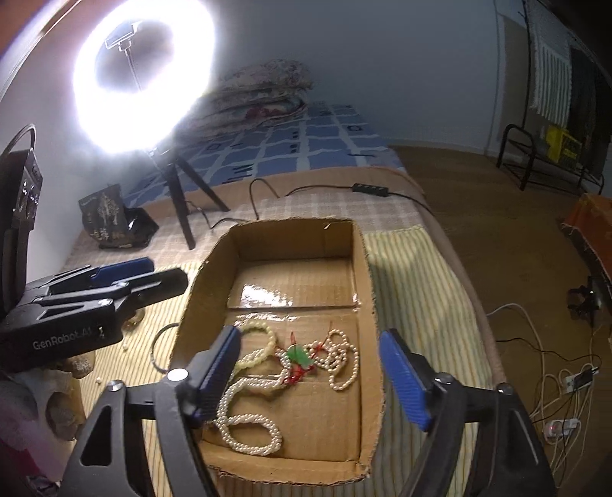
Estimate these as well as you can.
Find the distance between the point at (x=430, y=137) and the camera.
Answer:
137.5 cm
Depth check: which is nearer the camera, the point at (x=464, y=149) or the point at (x=212, y=379)?
Answer:
The point at (x=212, y=379)
depth from camera for the point at (x=386, y=109)
Answer:
126.6 cm
As seen in the photo, which lies farther from the camera: the point at (x=236, y=291) or the point at (x=509, y=280)?
Answer:
The point at (x=509, y=280)
The point at (x=302, y=120) is how far from the camera?
Answer:
94.4 cm
Could you tell me how far apart the point at (x=236, y=291) and the point at (x=430, y=137) really are?
Answer:
177.0 cm
What's the distance between the point at (x=464, y=149) and the point at (x=302, y=120)?
Answer:
135.3 cm
